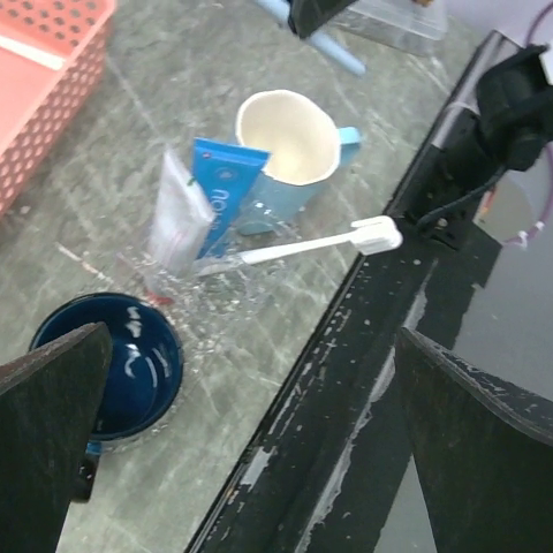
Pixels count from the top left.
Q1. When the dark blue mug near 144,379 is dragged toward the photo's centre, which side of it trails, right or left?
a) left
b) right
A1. a) left

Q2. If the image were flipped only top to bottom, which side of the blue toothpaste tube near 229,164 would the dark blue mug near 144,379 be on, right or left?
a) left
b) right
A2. a) left

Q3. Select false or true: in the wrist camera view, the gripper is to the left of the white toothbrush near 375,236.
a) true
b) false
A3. a) true

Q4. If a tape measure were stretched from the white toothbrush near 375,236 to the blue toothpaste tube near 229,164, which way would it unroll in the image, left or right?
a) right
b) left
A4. b) left

